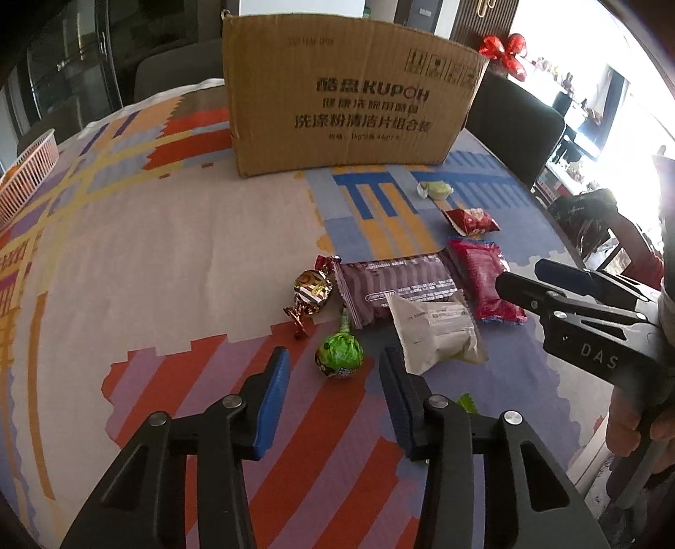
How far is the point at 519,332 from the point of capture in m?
0.166

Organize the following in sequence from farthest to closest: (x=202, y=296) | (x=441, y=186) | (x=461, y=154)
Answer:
(x=461, y=154), (x=441, y=186), (x=202, y=296)

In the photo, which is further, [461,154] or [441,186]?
[461,154]

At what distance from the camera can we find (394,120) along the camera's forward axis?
19.6 cm

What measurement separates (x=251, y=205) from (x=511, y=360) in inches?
9.35

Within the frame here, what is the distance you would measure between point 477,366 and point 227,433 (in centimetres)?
15.5

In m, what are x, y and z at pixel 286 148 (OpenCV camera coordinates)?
(-0.041, -0.119, 0.198)

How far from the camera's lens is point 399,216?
21.0 centimetres

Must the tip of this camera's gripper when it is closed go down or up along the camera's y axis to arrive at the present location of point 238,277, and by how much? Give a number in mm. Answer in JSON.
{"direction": "up", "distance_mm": 41}

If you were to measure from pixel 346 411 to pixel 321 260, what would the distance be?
90 millimetres

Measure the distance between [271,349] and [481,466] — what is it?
151mm

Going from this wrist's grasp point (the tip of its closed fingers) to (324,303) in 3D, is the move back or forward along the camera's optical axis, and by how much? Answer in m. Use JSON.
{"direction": "forward", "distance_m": 0.031}

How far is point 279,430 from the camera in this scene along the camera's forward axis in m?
0.121

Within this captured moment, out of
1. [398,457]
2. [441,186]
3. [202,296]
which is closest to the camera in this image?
[398,457]

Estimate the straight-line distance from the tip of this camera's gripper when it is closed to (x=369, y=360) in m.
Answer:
0.028

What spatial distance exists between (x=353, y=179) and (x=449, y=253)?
110 mm

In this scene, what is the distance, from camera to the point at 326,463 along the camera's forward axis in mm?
115

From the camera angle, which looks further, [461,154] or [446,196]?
[461,154]

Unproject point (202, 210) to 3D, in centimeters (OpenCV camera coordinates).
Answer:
(-11.1, -6.5, 19.1)

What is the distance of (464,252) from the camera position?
182 millimetres

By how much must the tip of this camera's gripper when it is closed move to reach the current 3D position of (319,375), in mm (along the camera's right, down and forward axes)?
(-8, 14, 9)

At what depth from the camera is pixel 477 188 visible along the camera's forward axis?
10.11 inches

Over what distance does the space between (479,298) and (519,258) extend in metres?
0.100

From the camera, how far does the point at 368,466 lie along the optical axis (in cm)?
11.5

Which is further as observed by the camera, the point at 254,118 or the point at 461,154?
the point at 461,154

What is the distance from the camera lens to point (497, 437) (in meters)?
0.059

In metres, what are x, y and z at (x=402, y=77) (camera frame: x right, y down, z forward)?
(0.056, -0.172, 0.155)
